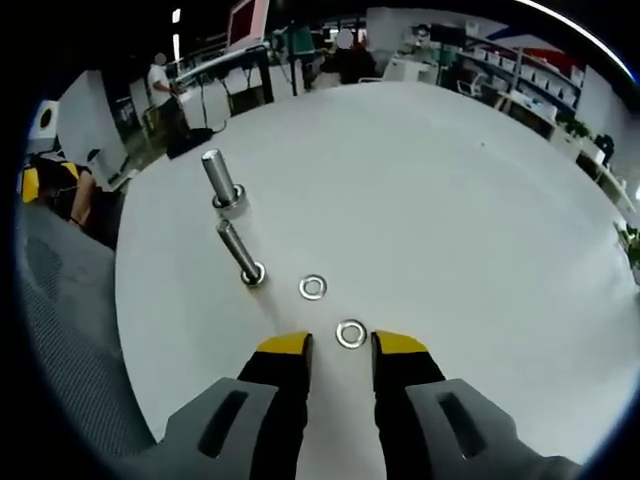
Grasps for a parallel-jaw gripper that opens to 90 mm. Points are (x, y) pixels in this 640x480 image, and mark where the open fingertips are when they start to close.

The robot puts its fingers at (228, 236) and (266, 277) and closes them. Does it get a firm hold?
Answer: Yes

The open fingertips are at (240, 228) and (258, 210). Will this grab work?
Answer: No

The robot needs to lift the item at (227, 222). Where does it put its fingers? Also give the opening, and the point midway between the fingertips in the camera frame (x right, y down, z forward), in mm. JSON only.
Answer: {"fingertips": [[222, 268], [260, 242]], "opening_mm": 31, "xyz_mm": [-59, 9, 128]}

